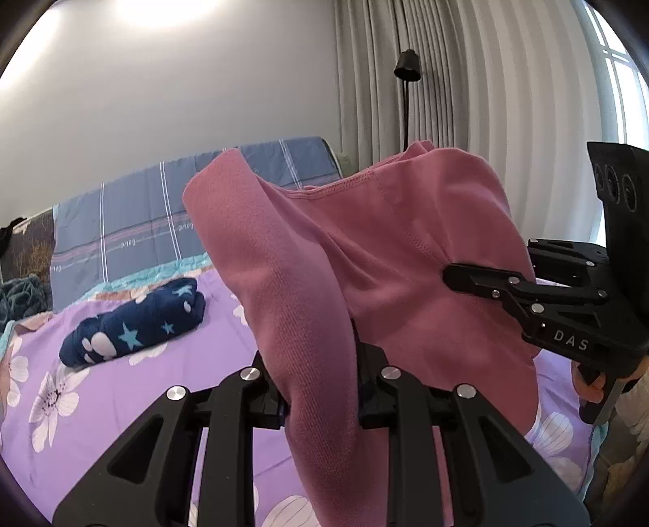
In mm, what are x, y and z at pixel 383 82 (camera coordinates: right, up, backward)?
(362, 1042, -1135)

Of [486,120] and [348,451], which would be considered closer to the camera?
[348,451]

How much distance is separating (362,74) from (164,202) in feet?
4.413

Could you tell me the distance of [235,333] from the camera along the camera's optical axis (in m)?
0.395

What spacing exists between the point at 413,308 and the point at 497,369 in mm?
78

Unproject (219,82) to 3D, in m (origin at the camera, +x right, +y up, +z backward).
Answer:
(-0.547, 0.976, -1.001)

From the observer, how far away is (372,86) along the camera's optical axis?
1.186m

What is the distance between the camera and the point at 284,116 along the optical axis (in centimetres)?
129.0

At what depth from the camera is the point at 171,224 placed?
2.769ft

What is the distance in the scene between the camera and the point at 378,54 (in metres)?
1.051

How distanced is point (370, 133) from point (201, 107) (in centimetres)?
100.4

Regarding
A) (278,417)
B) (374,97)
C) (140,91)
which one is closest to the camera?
(278,417)

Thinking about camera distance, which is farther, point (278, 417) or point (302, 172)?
point (302, 172)

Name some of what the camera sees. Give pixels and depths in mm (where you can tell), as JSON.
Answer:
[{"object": "purple flowered sheet", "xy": [81, 389]}, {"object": "folded navy star-patterned cloth", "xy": [134, 320], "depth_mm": 372}, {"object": "pink garment", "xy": [365, 260], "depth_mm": 156}]

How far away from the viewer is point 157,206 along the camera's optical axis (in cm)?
83.4

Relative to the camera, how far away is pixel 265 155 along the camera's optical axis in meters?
1.132

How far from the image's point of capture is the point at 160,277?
72.6 cm

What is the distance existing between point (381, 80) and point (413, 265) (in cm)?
146.9
